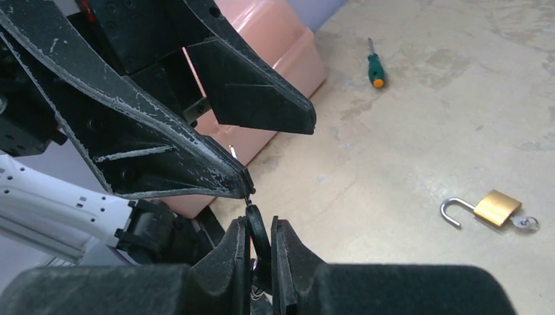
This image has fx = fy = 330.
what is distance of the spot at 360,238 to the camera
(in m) Roughly 0.443 metres.
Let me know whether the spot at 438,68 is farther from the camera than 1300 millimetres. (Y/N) N.
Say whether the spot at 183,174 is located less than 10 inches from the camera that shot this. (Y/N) Y.
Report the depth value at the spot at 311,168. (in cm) Roughly 55.8 centimetres.
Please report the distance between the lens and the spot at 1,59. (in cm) Roughly 18.7 centimetres from the viewpoint.
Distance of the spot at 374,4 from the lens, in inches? The depth is 29.2 inches.
